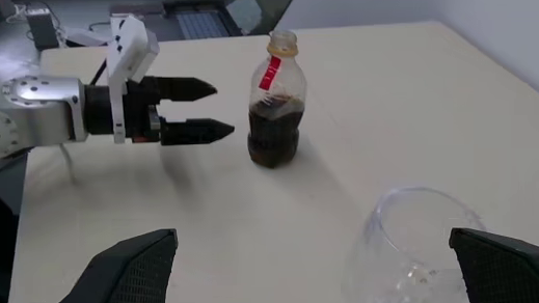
Query: Where along the depth axis is the bottle, counting from the camera? Report lengths in inches. Reply in plain English.
Result: Close to 16.9 inches.
Query: The bottle — how wide is it in reality? Report lengths in inches. Reply in plain English.
Result: Approximately 2.3 inches.
Query: how long is the bottle
Report lengths in inches. Reply in plain English.
Result: Somewhere around 5.9 inches.
